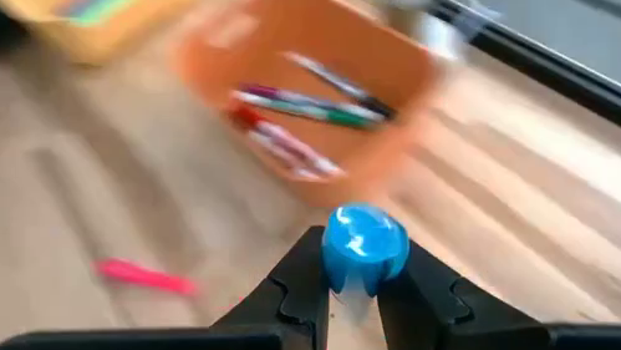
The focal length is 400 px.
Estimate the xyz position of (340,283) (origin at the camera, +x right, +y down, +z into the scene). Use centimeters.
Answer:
(0.6, 2.2, 8.4)

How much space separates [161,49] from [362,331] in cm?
38.7

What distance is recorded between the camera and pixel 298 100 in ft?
1.272

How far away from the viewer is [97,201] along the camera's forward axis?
1.244ft

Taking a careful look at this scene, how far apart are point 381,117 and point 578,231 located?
17.9 centimetres

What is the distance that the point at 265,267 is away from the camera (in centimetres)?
32.1

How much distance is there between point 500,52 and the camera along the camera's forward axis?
0.384 metres

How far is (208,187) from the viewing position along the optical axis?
36.8 centimetres

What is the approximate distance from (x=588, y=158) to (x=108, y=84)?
19.08 inches

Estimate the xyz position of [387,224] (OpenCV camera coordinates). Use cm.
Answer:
(1.6, 1.0, 8.5)

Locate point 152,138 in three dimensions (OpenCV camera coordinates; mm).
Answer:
(-159, -36, 408)

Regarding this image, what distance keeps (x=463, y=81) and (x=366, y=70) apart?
9.6cm

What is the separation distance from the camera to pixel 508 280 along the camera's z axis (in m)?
0.286

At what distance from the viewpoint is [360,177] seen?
290 millimetres

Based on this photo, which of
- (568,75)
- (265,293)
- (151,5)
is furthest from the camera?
(151,5)

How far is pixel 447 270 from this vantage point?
0.077 metres

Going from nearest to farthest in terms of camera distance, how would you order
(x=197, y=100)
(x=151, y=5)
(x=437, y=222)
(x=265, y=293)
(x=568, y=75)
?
(x=265, y=293) < (x=437, y=222) < (x=568, y=75) < (x=197, y=100) < (x=151, y=5)

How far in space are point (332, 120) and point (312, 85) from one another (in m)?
0.053

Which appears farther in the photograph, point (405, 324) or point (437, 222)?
point (437, 222)

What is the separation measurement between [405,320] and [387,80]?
30.4 cm

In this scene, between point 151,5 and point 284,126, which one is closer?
point 284,126

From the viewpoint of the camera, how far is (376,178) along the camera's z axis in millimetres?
327

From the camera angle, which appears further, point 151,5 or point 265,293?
point 151,5
